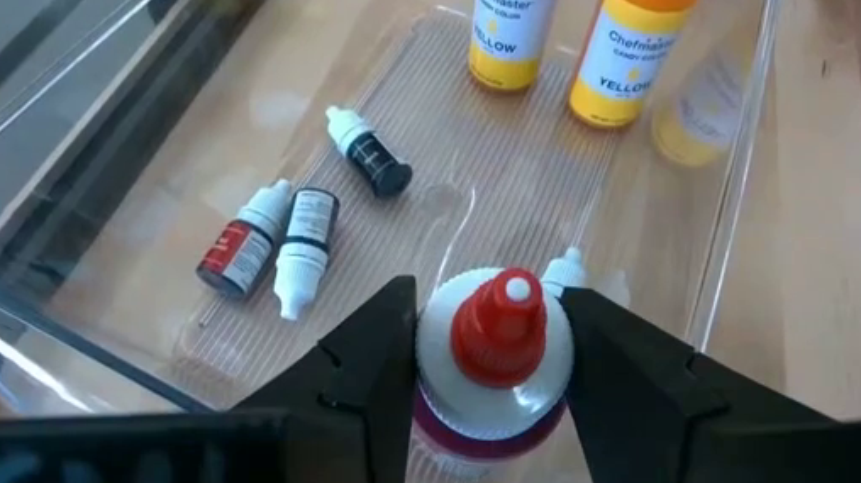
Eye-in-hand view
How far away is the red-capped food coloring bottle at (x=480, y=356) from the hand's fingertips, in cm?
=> 2.6 centimeters
